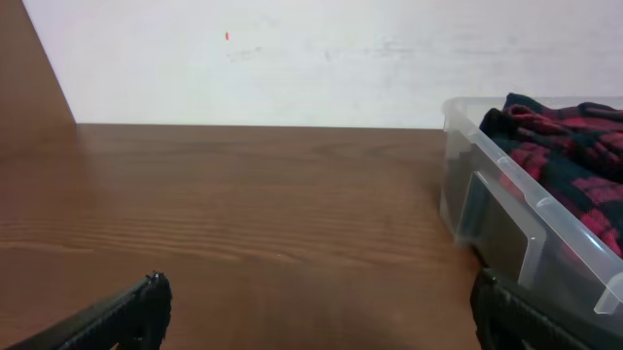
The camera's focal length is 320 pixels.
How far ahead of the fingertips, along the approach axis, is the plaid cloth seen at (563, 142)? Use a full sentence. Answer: Along where the gripper points, the separation between its tips and the plaid cloth seen at (563, 142) is 0.168 m.
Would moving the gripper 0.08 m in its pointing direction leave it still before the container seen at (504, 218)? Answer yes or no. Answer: Yes
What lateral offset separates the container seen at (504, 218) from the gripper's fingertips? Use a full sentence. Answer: Lining my fingers up with the container seen at (504, 218) takes a sideways move of 0.151 m to the right.
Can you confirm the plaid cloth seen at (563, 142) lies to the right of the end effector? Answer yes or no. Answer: Yes
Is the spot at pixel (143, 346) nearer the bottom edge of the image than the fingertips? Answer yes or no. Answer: Yes.
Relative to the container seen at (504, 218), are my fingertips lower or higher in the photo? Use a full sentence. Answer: The fingertips are lower in the photo.
